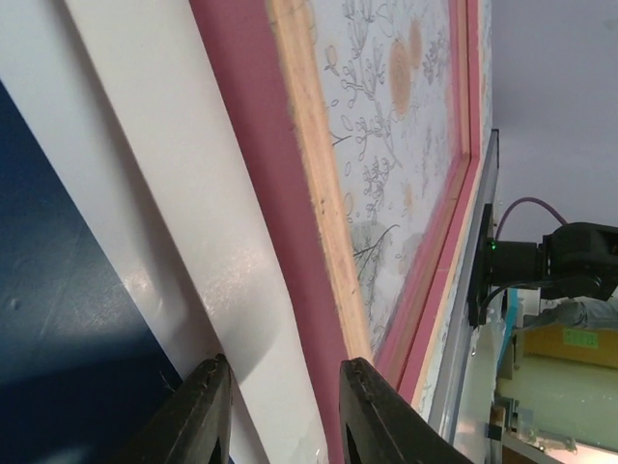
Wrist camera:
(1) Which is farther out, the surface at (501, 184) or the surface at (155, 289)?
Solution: the surface at (501, 184)
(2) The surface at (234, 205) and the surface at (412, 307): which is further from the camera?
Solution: the surface at (412, 307)
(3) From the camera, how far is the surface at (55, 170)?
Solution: about 6.0 centimeters
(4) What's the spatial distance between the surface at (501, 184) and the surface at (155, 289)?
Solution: about 88.5 centimeters
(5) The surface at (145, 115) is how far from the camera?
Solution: about 7.1 centimeters
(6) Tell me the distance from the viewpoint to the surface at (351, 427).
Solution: about 8.5 centimeters
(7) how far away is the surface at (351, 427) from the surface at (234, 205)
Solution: about 5.3 centimeters
